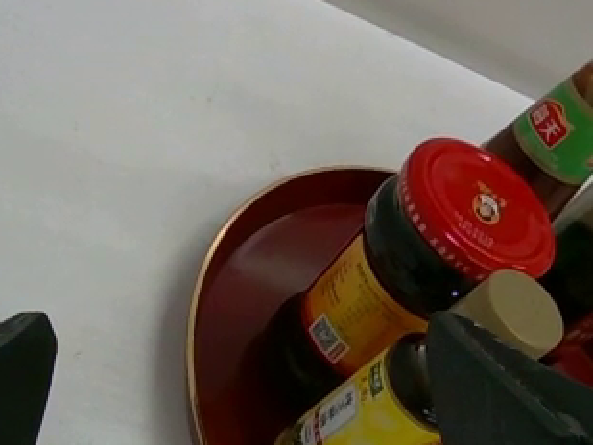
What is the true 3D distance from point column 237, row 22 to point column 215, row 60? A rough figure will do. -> 5 cm
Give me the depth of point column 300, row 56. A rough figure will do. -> 54 cm
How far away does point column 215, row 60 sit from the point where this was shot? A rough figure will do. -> 49 cm
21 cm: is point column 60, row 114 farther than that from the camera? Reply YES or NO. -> YES
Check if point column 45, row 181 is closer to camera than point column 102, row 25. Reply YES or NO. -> YES
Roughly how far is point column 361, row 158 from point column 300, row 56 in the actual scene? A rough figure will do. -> 10 cm
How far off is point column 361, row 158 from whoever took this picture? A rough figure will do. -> 50 cm
